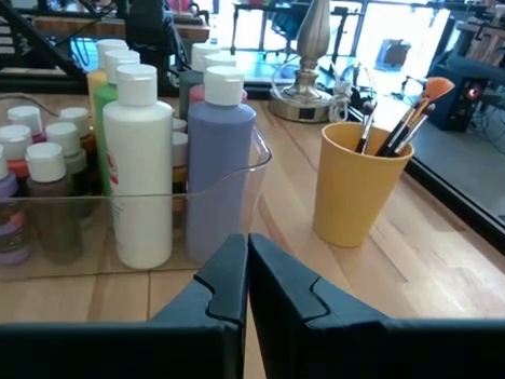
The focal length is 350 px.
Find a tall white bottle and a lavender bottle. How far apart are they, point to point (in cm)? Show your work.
Tall white bottle: pixel (137, 117), depth ~ 22.9 cm
Lavender bottle: pixel (220, 118), depth ~ 24.2 cm
Difference in the image plane ~ 5.4 cm
Depth difference = 24.2 - 22.9 = 1.3 cm
Total distance = sqrt(difference in the image plane**2 + depth difference**2) = sqrt(5.4**2 + 1.3**2) = 5.6 cm
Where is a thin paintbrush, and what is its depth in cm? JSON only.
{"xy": [369, 120], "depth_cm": 34.3}
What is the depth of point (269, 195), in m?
0.424
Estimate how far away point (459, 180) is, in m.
2.361
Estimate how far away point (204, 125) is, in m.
0.243
